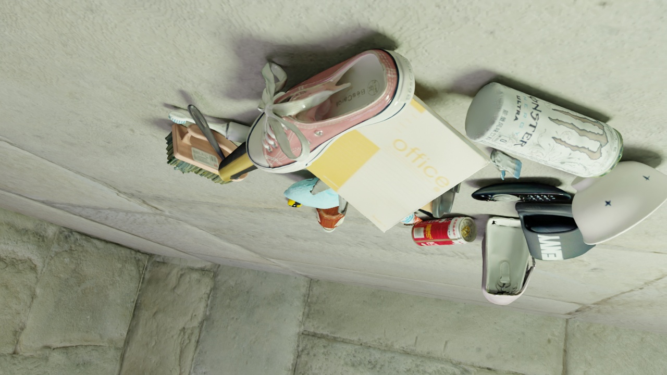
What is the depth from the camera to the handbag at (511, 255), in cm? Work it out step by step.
Opposite edges: (507, 217), (507, 305)
Physical size across the view ≈ 17.2 cm
Apparent size = 305 - 217 = 88 px
Focal length ≈ 480 px
Depth = focal length * physical size / apparent size = 480 * 17.2 / 88 = 93.8 cm
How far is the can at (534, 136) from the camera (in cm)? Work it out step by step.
Opposite edges: (469, 106), (618, 161)
Physical size across the view ≈ 15.6 cm
Apparent size = sqrt((618 - 469)^2 + (161 - 106)^2) = 159 px
Depth = focal length * physical size / apparent size = 480 * 15.6 / 159 = 47.1 cm
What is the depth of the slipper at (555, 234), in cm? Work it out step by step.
Opposite edges: (515, 204), (595, 245)
Physical size across the view ≈ 14.6 cm
Apparent size = sqrt((595 - 515)^2 + (245 - 204)^2) = 90 px
Depth = focal length * physical size / apparent size = 480 * 14.6 / 90 = 77.9 cm
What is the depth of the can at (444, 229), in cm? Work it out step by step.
Opposite edges: (411, 233), (476, 229)
Physical size across the view ≈ 13.1 cm
Apparent size = sqrt((476 - 411)^2 + (233 - 229)^2) = 65 px
Depth = focal length * physical size / apparent size = 480 * 13.1 / 65 = 96.7 cm
